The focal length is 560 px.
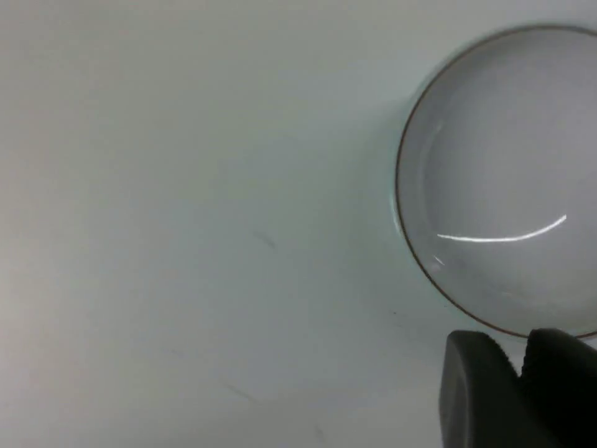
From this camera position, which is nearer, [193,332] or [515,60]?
[193,332]

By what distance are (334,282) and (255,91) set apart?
3.95 inches

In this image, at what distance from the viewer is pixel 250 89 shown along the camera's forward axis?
0.895 ft

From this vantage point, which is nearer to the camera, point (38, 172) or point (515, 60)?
point (38, 172)

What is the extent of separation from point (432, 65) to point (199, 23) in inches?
4.59

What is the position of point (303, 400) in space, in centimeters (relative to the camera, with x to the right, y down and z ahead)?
(0.2, 8.3, 26.3)

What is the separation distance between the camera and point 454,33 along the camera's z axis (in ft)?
0.94

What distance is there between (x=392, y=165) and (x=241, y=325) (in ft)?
0.35

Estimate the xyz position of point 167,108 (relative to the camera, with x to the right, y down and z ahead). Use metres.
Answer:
(-0.062, -0.055, 0.268)

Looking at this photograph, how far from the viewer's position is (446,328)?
0.27 meters

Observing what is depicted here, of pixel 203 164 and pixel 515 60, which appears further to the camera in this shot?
pixel 515 60

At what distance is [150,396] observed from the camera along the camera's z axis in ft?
0.84

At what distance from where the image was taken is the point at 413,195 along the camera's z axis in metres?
0.28

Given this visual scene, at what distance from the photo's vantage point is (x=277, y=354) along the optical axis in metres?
0.26

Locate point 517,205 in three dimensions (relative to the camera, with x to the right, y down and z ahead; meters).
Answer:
(0.106, -0.009, 0.276)

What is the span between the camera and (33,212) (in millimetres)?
257

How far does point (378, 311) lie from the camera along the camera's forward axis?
26.9 centimetres

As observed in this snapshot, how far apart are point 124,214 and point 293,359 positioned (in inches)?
4.10

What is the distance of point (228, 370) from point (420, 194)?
0.409ft

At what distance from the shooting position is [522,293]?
27.2 centimetres
